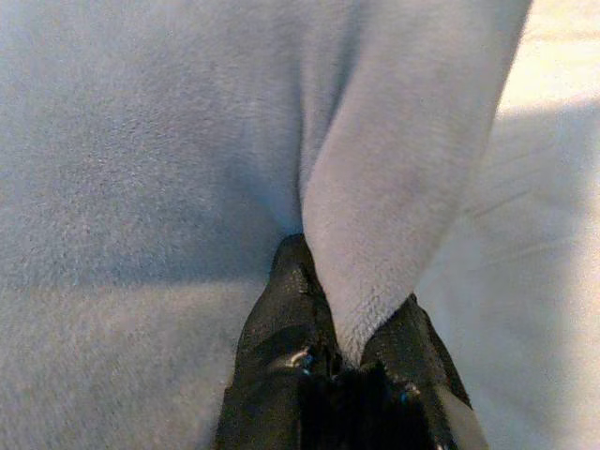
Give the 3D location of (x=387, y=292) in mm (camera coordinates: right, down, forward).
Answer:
(15, 12, 66)

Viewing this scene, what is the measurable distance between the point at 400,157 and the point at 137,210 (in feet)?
0.18

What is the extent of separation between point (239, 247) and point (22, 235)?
0.04 metres

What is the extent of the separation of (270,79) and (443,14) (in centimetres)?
3.7

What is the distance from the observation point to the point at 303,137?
8.6 centimetres

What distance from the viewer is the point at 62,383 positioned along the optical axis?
7.0 cm

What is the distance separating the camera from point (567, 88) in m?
0.28

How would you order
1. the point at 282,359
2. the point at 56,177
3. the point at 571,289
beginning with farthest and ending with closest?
the point at 571,289 → the point at 56,177 → the point at 282,359

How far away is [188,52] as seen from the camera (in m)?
0.08

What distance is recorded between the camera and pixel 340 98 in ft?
0.27

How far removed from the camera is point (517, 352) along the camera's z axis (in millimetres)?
203

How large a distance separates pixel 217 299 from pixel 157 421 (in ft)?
0.08

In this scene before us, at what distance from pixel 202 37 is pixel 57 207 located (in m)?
0.05

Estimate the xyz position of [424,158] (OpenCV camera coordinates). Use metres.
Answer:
(0.023, -0.011, 0.069)

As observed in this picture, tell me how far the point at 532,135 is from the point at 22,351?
316mm

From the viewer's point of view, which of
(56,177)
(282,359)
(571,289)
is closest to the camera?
(282,359)

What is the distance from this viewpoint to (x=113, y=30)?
8.7 cm

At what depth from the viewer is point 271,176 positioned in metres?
0.09

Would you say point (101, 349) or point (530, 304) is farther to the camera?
point (530, 304)

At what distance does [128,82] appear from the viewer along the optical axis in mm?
85

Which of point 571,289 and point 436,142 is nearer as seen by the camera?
point 436,142

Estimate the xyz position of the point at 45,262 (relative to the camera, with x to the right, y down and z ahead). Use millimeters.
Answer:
(-50, 8, 77)
